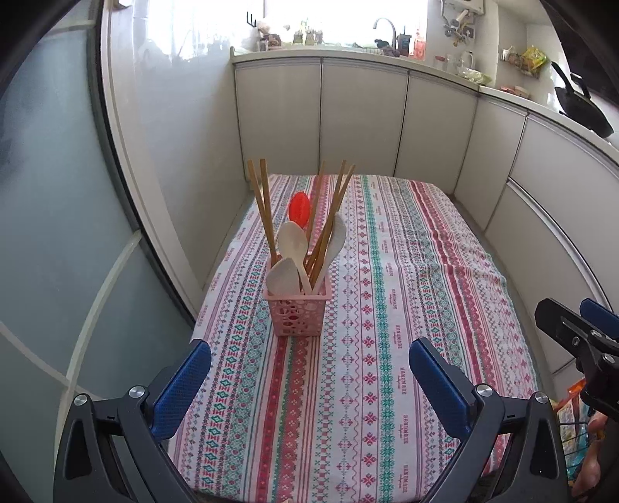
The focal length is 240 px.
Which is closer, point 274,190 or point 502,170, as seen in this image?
point 274,190

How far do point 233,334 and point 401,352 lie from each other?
0.26 m

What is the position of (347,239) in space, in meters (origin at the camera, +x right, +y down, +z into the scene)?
(0.079, -0.070, 0.509)

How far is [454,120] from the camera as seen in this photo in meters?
0.88

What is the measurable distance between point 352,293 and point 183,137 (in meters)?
0.66

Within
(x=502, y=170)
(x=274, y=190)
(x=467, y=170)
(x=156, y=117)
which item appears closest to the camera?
(x=156, y=117)

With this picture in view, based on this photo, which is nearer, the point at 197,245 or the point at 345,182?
the point at 345,182

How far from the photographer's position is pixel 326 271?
0.965 ft

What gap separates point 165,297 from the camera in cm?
41.9

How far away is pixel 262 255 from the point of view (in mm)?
465

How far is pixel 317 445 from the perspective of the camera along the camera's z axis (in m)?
0.24

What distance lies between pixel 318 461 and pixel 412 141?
4.247ft

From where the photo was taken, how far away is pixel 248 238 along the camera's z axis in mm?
500

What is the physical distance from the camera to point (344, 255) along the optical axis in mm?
472

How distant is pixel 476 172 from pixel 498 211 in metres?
0.28

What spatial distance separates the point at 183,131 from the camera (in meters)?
0.56

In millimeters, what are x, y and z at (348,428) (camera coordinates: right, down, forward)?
(47, 198, 254)

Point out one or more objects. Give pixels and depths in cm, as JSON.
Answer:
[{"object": "striped patterned cloth", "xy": [387, 310], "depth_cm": 37.8}, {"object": "red plastic spoon", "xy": [300, 207], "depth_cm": 28.6}, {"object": "pink perforated plastic utensil basket", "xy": [297, 315], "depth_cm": 29.9}]
